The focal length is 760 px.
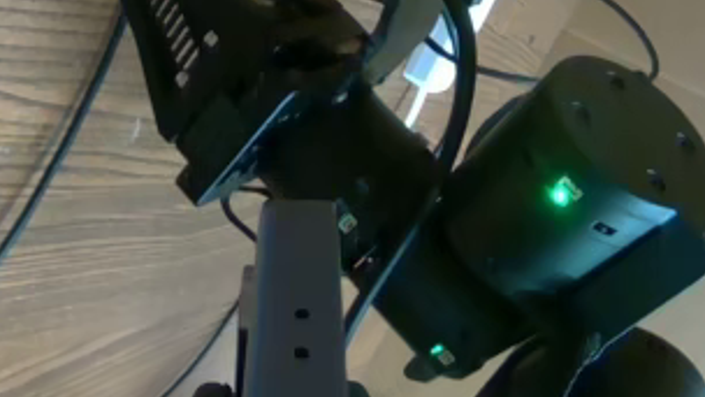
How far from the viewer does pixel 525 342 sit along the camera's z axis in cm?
27.4

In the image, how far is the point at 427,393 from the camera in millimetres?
1084

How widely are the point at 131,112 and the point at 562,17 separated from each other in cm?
71.9

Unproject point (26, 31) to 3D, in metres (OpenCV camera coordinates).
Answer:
(-0.129, -0.066, 0.281)

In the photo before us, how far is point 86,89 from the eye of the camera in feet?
1.07

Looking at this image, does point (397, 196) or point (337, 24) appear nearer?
point (397, 196)

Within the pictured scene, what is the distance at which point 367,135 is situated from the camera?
0.28 meters

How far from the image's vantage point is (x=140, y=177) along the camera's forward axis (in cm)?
40.0

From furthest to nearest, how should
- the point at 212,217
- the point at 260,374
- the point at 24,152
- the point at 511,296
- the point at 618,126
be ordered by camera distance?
the point at 212,217 > the point at 24,152 > the point at 511,296 > the point at 618,126 > the point at 260,374

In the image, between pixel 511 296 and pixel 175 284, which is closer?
pixel 511 296

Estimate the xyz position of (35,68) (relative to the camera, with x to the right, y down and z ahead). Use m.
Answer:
(-0.131, -0.054, 0.296)

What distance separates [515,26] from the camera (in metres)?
0.83

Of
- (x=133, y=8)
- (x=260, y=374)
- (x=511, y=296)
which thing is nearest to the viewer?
(x=260, y=374)

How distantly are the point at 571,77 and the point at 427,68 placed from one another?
1.297 feet

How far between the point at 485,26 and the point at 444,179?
20.16 inches

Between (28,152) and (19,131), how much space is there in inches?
0.58

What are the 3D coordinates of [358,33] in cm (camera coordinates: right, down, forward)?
(0.2, -6.6, 30.3)

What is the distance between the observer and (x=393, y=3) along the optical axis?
0.26 meters

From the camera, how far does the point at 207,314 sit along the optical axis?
57.1 centimetres

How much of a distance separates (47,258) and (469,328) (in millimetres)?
220

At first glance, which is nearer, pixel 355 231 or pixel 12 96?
pixel 355 231

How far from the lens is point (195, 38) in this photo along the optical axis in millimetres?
276

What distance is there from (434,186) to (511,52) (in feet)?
2.08
